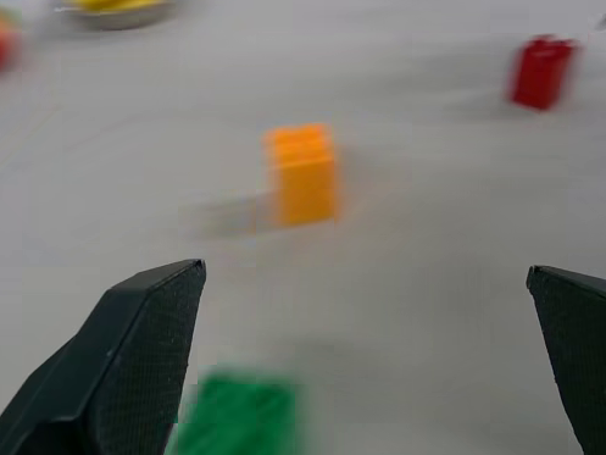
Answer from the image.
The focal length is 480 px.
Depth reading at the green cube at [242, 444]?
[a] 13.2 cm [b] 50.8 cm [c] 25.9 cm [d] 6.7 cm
a
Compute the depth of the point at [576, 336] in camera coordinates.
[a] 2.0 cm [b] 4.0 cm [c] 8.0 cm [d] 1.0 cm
c
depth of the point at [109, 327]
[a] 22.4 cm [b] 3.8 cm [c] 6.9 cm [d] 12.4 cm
c
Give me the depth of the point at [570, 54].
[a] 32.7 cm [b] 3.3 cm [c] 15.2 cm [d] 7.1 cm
a
